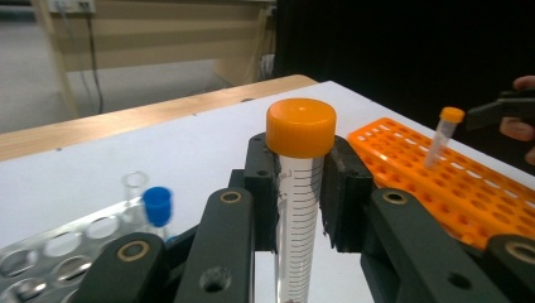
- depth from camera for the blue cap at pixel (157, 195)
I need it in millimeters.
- 152 millimeters
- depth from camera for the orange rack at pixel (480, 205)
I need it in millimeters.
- 318 millimeters
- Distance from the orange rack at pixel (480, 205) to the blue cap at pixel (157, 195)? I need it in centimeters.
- 35.5 centimeters
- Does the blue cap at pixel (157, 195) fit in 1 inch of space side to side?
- Yes
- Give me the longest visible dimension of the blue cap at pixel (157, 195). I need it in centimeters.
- 2.3 centimeters
